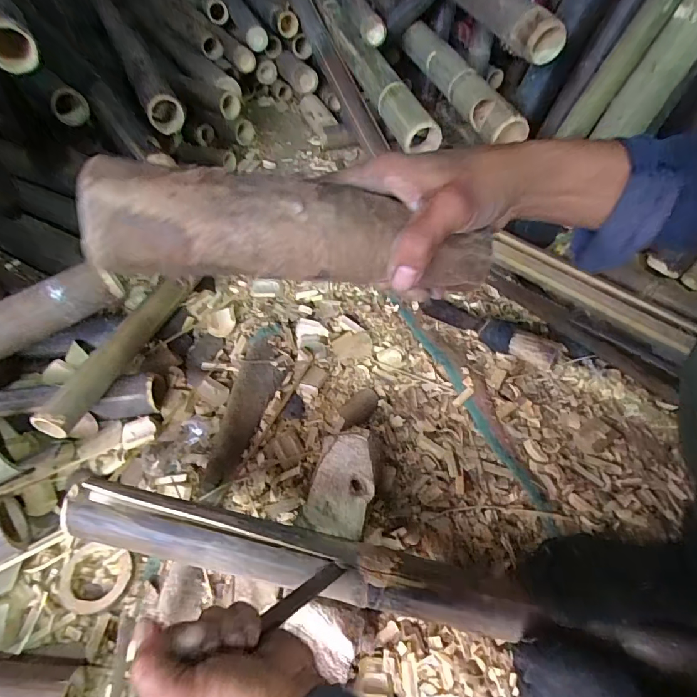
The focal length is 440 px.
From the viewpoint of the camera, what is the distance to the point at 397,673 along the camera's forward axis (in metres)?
0.42

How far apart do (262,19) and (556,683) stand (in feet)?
4.82

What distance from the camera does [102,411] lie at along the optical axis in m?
0.58

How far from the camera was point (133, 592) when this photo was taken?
0.48 metres

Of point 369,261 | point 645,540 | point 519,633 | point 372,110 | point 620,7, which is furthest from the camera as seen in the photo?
point 372,110

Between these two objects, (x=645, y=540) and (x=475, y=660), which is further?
(x=645, y=540)

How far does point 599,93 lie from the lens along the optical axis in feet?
2.35

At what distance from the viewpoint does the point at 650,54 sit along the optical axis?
64.8 centimetres

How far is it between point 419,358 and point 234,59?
38.49 inches

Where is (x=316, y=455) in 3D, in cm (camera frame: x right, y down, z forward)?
(-4.2, 13.9, 56.5)

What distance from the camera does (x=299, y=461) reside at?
1.830ft

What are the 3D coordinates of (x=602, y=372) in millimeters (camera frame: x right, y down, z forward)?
(371, 35, 640)

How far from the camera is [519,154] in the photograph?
0.927ft

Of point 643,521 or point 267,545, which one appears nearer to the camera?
point 267,545

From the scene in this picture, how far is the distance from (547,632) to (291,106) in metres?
1.27

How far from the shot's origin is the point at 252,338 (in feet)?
2.30

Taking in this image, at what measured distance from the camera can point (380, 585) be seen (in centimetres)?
40.5

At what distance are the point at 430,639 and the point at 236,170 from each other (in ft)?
3.16

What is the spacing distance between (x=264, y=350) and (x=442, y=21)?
0.91 m

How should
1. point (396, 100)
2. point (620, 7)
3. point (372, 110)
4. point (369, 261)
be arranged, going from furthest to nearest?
point (372, 110), point (396, 100), point (620, 7), point (369, 261)

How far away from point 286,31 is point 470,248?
1.16 m

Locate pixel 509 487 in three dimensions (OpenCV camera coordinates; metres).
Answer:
(0.198, 0.172, 0.540)

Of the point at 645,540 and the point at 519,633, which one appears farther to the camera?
the point at 645,540
